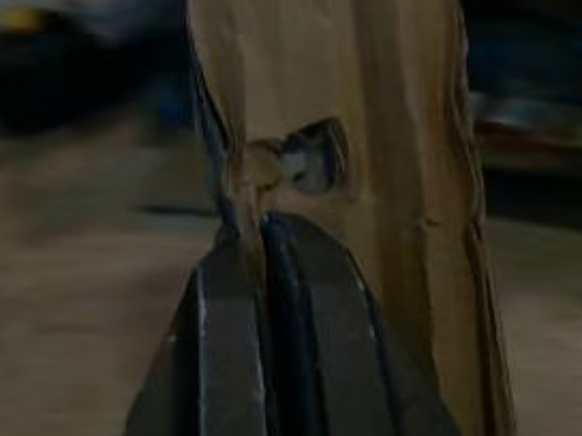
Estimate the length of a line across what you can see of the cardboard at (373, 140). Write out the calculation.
Real span ≈ 3.8 cm
Edge pixels: (220, 166), (469, 124)
Span in pixels = √((469 − 220)² + (166 − 124)²) = 253 px
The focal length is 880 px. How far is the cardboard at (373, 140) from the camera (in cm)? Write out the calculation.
Distance = focal length × real span ÷ span in pixels = 880 × 3.8 ÷ 253 = 13.2 cm
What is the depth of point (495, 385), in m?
0.118
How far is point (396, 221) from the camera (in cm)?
12.6
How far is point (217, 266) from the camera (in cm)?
10.8
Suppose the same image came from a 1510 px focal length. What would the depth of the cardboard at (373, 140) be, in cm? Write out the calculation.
Distance = focal length × real span ÷ span in pixels = 1510 × 3.8 ÷ 253 = 22.7 cm
